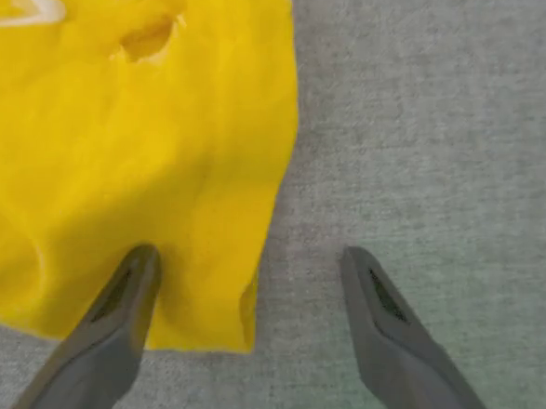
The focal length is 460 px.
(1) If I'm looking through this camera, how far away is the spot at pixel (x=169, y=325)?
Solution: The depth is 10.0 centimetres.
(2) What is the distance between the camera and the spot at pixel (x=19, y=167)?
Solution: 9.5 centimetres from the camera.
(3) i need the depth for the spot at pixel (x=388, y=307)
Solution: Maybe 9.0 centimetres.
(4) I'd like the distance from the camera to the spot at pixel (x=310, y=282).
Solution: 10.7 centimetres.
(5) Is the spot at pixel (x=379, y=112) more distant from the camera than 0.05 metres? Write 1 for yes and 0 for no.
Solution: 1
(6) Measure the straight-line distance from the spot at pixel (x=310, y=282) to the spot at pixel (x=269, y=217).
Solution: It's about 2.0 centimetres.
